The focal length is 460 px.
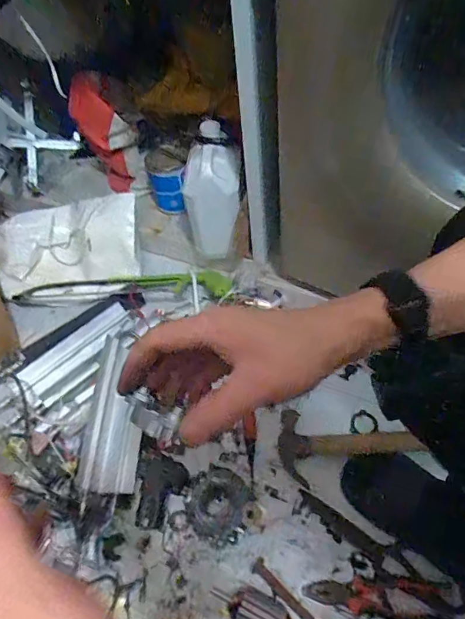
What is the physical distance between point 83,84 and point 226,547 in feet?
3.074

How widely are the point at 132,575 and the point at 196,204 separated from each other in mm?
637

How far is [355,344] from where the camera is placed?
306 mm

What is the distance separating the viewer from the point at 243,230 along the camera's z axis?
35.80 inches

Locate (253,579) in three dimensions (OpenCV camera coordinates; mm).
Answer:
(32, 399, 682)

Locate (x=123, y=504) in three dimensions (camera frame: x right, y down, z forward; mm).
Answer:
(-181, 323, 765)

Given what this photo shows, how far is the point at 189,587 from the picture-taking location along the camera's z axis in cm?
68.8

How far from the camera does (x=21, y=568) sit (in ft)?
0.553

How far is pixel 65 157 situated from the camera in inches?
47.84

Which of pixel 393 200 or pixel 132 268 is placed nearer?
pixel 393 200

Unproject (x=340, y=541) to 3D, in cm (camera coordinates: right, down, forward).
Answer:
(16.5, 35.5, 70.5)

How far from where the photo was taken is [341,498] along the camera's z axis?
73.4 cm

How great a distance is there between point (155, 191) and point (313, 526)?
0.763 meters

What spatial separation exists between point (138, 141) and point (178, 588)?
877mm

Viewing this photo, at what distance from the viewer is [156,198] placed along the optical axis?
42.22 inches

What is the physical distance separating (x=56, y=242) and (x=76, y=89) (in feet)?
1.100

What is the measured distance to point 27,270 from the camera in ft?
3.471

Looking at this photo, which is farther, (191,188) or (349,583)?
(191,188)

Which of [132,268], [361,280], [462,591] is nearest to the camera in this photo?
[462,591]

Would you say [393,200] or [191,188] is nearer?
[393,200]

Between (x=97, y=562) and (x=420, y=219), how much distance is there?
0.718 meters

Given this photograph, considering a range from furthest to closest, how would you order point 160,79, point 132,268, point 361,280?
1. point 132,268
2. point 160,79
3. point 361,280

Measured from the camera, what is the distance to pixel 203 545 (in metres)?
0.715
